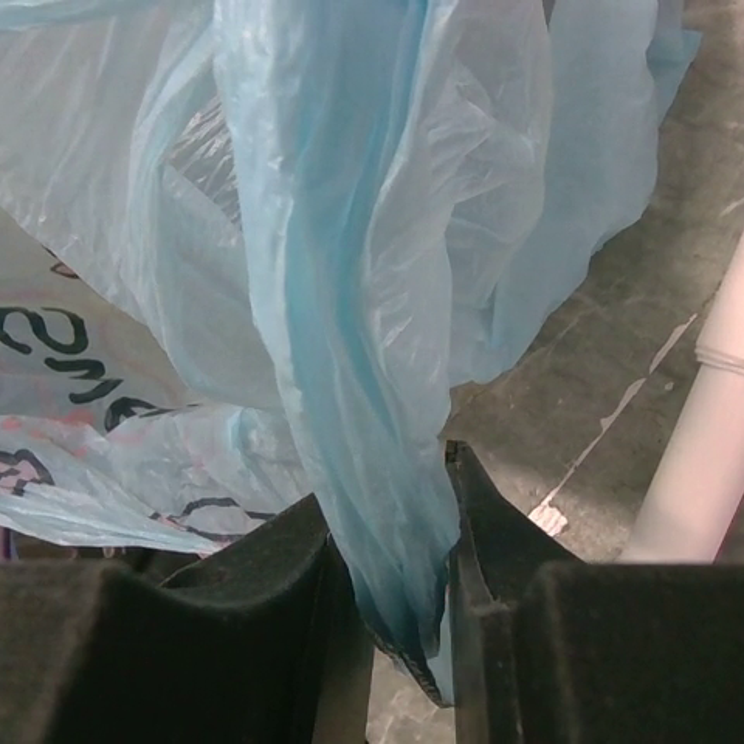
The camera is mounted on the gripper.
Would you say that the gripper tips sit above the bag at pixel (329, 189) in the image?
no
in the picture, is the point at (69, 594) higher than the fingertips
no
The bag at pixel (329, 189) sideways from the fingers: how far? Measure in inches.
left: 0.3
